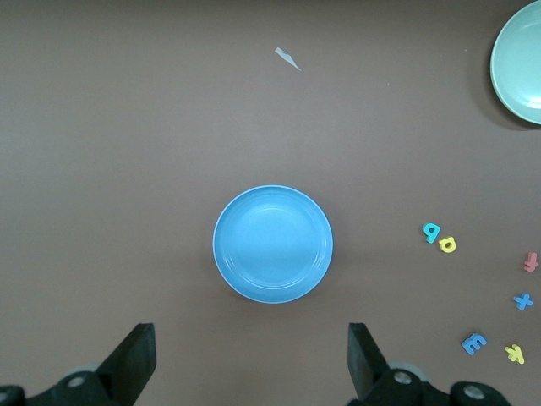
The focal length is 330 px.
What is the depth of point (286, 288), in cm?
55.3
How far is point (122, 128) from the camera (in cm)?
55.6
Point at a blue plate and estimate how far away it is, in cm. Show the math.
Location: (273, 236)
Endpoints: (213, 244), (332, 244)
Size in pixels = 332 - 213 = 119 px
Physical size ≈ 19.6 cm
Distance = focal length × physical size / size in pixels = 330 × 19.6 / 119 = 54.4 cm
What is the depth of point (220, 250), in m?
0.55
